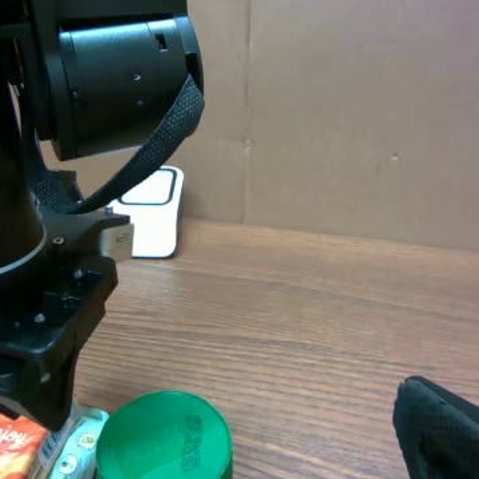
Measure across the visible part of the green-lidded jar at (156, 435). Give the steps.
True span ~ 6.3 cm
Edges: (101, 435), (230, 435)
Apparent span = 230 - 101 = 129 px
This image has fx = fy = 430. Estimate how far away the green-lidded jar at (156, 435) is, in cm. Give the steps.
Distance from the camera = focal length * true span / apparent span = 430 * 6.3 / 129 = 21.0 cm
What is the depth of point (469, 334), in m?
0.40
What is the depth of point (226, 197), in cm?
65.0
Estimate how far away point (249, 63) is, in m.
0.56
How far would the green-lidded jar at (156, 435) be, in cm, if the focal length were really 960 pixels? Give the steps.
Distance from the camera = focal length * true span / apparent span = 960 * 6.3 / 129 = 46.9 cm
